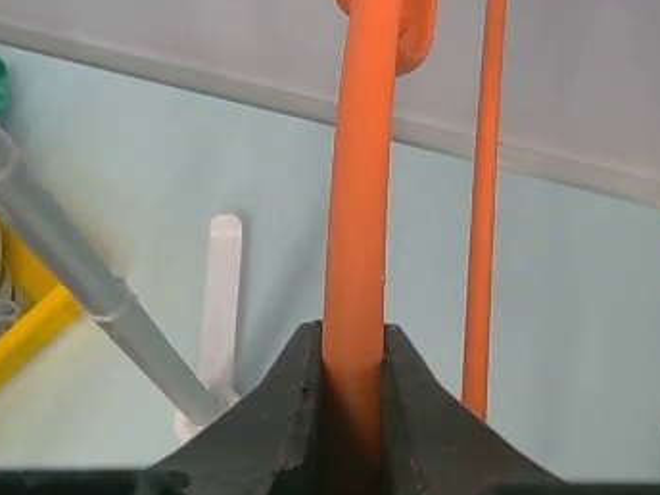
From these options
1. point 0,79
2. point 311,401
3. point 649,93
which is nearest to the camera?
point 311,401

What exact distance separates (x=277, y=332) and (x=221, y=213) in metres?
0.133

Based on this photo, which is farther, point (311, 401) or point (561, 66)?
point (561, 66)

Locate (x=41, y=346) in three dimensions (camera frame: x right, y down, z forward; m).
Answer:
(-0.246, 0.084, 0.648)

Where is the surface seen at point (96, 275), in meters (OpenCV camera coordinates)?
(-0.106, 0.013, 0.347)

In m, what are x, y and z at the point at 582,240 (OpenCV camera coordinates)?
(0.220, -0.006, 0.646)

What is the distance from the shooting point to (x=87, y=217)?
2.345 feet

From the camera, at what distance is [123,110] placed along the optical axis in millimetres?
771

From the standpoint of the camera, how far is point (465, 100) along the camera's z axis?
26.60 inches

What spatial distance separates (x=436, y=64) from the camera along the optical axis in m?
0.647

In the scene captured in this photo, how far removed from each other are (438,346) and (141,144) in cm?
35.6

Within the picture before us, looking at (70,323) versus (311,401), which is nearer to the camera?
(311,401)

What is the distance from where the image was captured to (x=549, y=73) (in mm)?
605

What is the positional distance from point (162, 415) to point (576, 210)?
1.302 ft

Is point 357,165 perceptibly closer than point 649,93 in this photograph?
Yes

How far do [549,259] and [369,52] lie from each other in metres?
0.544

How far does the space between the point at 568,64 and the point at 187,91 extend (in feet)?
1.263

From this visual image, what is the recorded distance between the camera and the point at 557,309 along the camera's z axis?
619mm

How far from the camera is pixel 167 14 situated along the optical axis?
0.732 metres

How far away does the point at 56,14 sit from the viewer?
803 mm

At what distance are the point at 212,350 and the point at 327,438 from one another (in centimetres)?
51.8

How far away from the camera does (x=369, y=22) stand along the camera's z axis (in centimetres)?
13.3

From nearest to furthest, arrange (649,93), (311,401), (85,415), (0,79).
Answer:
(311,401) < (649,93) < (85,415) < (0,79)
